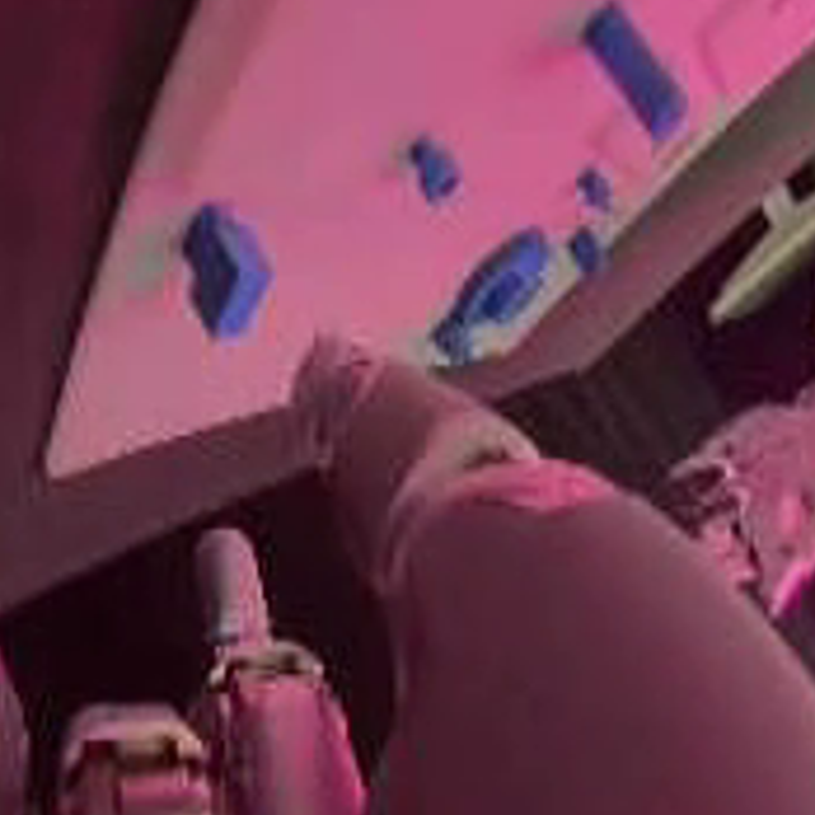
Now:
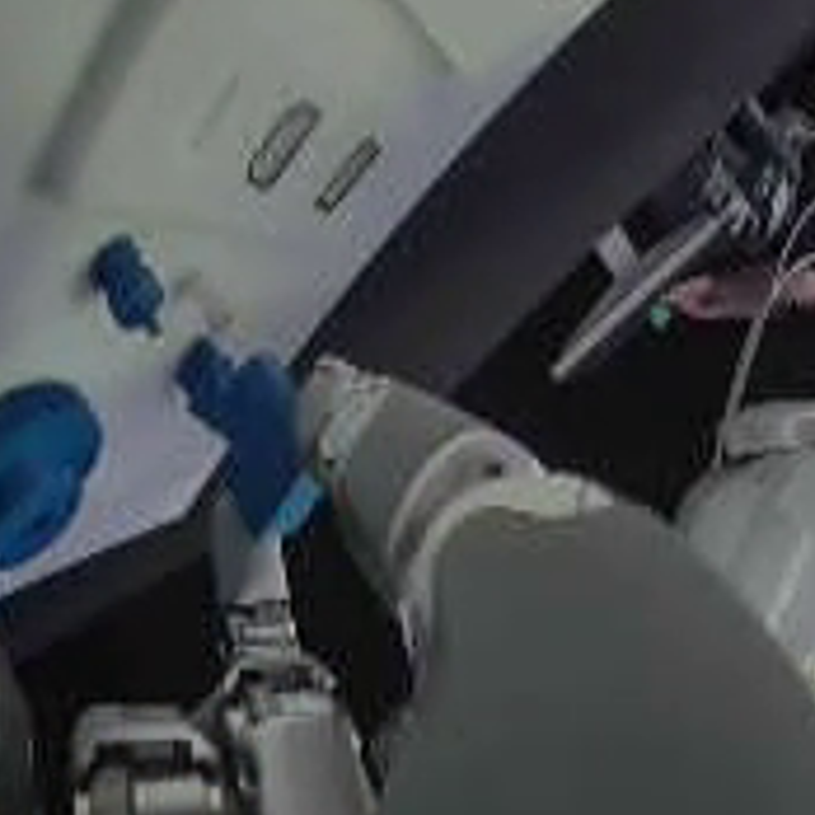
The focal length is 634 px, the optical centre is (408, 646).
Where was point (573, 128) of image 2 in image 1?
[771, 120]
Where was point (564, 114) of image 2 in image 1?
[768, 113]
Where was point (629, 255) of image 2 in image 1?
[789, 206]
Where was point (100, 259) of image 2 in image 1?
[584, 172]
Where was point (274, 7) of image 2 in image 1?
[684, 81]
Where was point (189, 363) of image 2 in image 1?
[577, 237]
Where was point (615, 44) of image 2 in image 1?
[801, 74]
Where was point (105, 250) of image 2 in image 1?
[587, 169]
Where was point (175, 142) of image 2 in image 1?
[639, 130]
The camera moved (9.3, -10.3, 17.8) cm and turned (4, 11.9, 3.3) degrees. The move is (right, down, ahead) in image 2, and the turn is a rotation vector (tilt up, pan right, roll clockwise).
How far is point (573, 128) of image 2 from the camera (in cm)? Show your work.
Match in image 1: (771, 120)
Lens distortion: too large to triangulate
Estimated depth ~ 26.9 cm
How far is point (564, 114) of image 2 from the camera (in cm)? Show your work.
Match in image 1: (768, 113)
Lens distortion: too large to triangulate
Estimated depth ~ 24.8 cm
